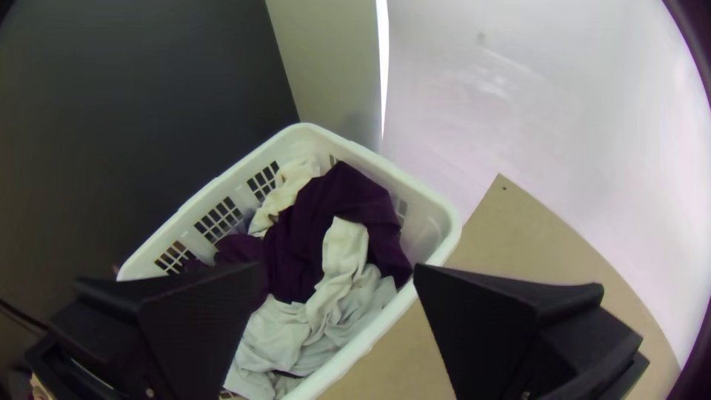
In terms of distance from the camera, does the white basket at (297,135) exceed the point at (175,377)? yes
